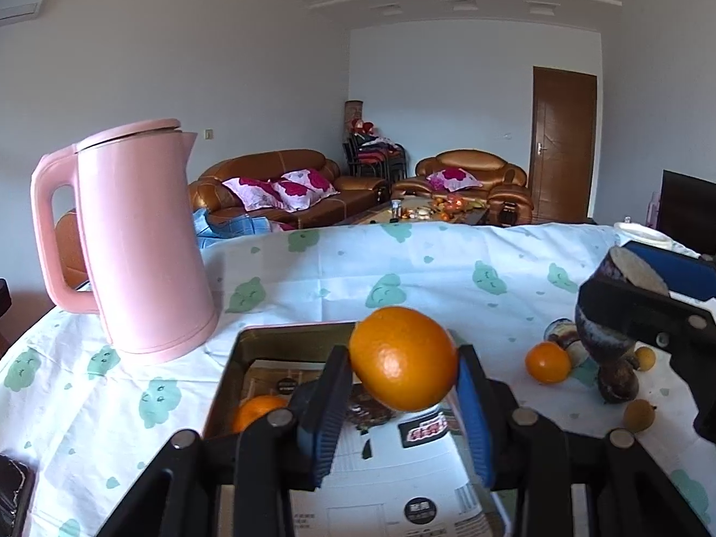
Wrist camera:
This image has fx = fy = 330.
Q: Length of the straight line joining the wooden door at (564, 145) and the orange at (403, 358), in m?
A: 4.461 m
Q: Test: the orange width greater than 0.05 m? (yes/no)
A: no
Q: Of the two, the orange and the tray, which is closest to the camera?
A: the orange
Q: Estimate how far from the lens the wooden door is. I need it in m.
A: 3.685 m
